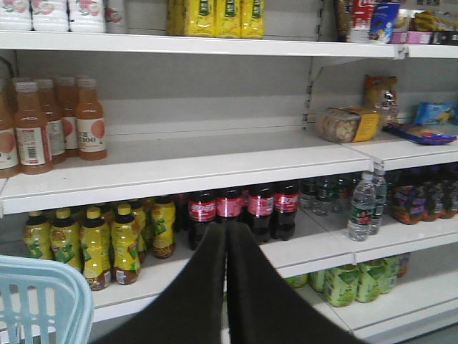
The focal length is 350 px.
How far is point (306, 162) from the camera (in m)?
0.933
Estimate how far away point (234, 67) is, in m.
1.110
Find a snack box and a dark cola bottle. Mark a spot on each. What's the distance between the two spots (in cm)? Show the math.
Snack box: pixel (411, 37), depth ≈ 97.8 cm
Dark cola bottle: pixel (201, 204), depth ≈ 98.6 cm
Difference in the image plane ≈ 73.9 cm
Depth difference = 98.6 - 97.8 = 0.8 cm
Straight-line distance = √(difference in the image plane² + depth difference²) = √(73.9² + 0.8²) = 73.9 cm
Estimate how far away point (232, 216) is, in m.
1.029
